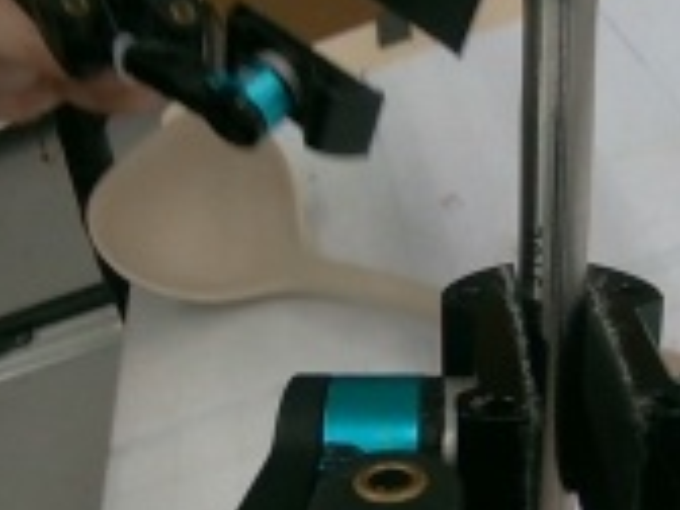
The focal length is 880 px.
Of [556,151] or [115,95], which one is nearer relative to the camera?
[556,151]

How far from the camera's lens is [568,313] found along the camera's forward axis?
95 millimetres

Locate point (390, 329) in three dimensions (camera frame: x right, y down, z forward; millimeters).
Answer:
(19, 27, 320)

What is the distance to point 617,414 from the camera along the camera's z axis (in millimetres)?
80

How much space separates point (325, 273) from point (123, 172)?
0.093 meters

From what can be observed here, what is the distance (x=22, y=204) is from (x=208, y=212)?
175.8cm

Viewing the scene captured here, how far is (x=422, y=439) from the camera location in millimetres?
80

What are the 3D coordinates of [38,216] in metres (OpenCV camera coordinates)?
(-0.627, -0.078, 1.960)

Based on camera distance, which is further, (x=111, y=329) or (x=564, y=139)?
(x=111, y=329)

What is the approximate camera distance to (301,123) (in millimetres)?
211

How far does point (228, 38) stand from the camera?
0.699 feet

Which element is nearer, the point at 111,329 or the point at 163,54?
the point at 163,54

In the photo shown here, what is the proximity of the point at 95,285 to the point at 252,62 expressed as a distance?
1482mm

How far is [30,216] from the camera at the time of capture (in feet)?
6.475

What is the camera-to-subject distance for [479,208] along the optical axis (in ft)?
1.164

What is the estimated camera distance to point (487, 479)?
0.078 metres

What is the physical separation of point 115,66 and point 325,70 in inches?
1.94

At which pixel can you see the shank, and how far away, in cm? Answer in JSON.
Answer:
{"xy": [548, 163], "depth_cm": 9.2}
